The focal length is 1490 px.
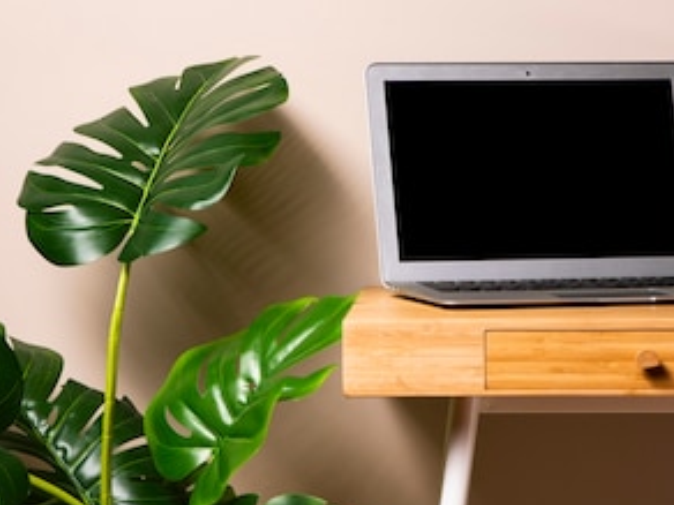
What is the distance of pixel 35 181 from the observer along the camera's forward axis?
1754 millimetres

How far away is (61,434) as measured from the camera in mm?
1812

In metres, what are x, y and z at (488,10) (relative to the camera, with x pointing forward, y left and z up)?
(1.97, -0.20, 0.32)

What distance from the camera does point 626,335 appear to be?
1.53 metres

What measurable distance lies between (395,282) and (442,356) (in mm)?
297

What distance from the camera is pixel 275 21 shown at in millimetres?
1985

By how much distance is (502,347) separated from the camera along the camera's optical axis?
5.04 ft

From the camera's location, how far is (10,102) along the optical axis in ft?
6.64

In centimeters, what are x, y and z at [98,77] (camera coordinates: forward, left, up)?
(202, 32, 24)

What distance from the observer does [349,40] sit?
6.50ft

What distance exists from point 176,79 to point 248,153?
187 mm

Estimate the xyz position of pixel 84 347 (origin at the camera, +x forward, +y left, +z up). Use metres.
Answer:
(2.05, 0.35, -0.13)

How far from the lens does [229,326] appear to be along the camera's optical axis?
2039 millimetres

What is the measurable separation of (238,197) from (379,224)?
0.89 feet

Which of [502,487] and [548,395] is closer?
[548,395]

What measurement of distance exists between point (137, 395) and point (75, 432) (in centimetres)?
24

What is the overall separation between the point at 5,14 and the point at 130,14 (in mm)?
171

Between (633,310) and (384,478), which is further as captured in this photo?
(384,478)

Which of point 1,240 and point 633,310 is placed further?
point 1,240

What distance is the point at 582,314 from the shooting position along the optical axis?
62.0 inches

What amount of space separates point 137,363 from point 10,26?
1.61 feet
